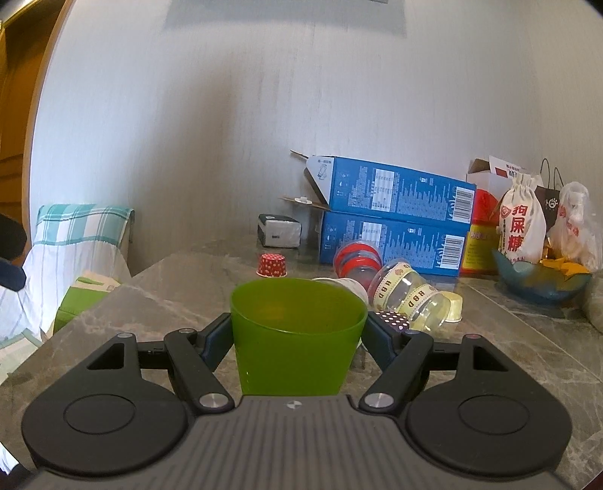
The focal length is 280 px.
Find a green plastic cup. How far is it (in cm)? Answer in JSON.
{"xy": [296, 335], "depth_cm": 10.6}
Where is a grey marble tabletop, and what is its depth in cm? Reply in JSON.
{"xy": [521, 345], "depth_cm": 24.6}
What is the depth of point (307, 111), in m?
0.716
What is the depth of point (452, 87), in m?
0.685
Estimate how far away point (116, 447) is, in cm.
3.4
